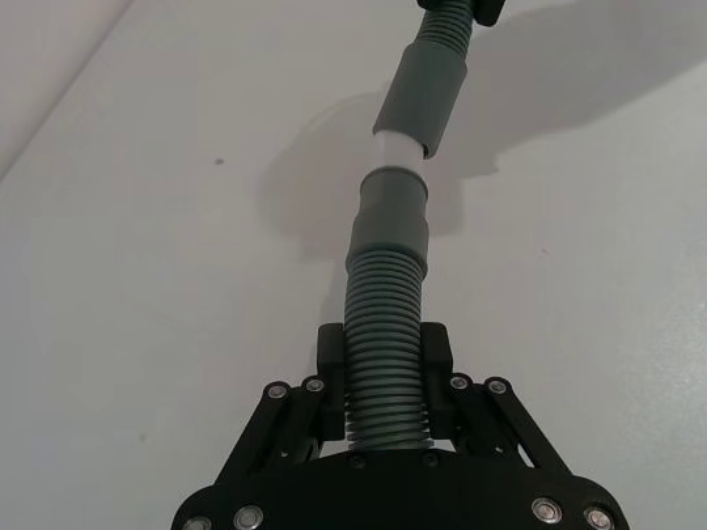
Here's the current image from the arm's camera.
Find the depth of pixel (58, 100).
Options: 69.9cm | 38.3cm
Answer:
38.3cm
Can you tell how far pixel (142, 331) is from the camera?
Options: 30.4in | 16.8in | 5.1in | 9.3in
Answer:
9.3in
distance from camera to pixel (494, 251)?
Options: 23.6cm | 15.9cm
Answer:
23.6cm
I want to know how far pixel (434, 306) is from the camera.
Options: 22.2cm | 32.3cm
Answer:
22.2cm
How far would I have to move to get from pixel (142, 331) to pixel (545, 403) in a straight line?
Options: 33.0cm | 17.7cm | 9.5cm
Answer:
17.7cm
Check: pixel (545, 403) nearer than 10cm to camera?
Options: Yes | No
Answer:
No
